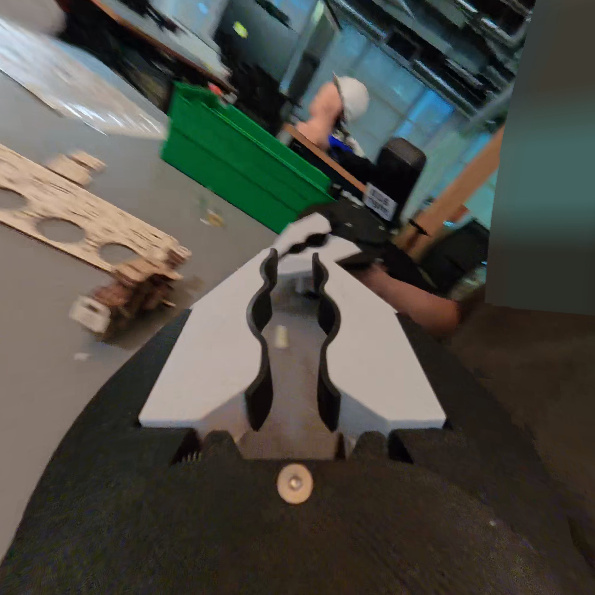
In terms of distance to the camera, which is greater: pixel column 160, row 120 or pixel column 277, row 289?
1) pixel column 160, row 120 2) pixel column 277, row 289
1)
Tell me which of pixel column 195, row 223 and pixel column 520, row 422 sits nearer to the lens.
1) pixel column 520, row 422 2) pixel column 195, row 223
1)
Which sits closer to the camera, pixel column 155, row 77 or pixel column 194, row 349, in this frame?
1) pixel column 194, row 349 2) pixel column 155, row 77
1)
Estimate, in the real 3D scene, the distance from pixel column 195, row 223 to pixel column 155, row 77.
1) 237.9 centimetres 2) 127.1 centimetres 3) 445.5 centimetres 4) 834.1 centimetres
3)
